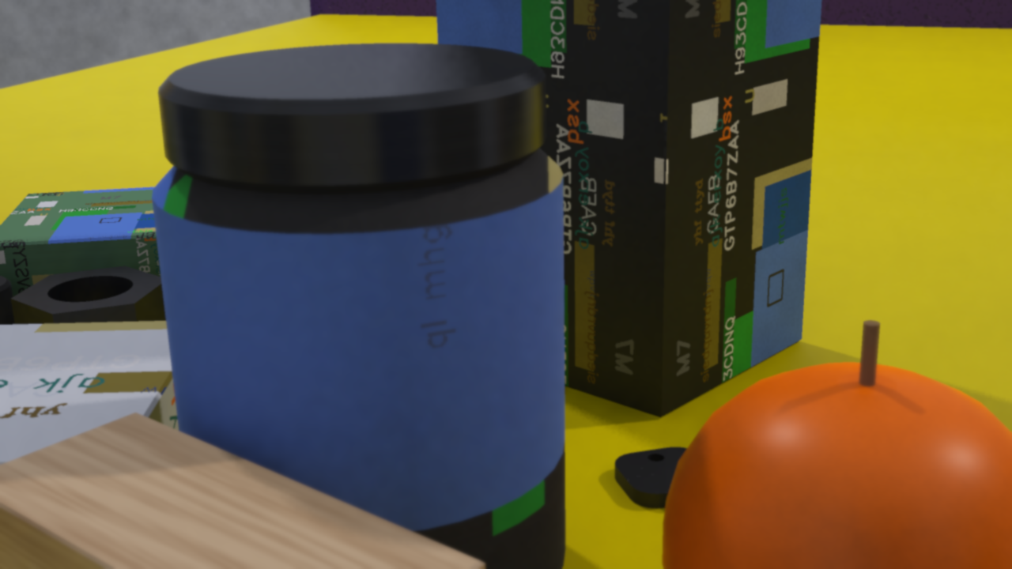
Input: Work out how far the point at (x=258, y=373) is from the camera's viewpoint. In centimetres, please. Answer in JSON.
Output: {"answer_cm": 20.1}
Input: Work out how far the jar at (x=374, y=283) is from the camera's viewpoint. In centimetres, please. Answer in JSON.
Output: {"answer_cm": 19.3}
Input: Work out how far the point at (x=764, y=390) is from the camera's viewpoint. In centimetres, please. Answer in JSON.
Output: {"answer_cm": 20.0}
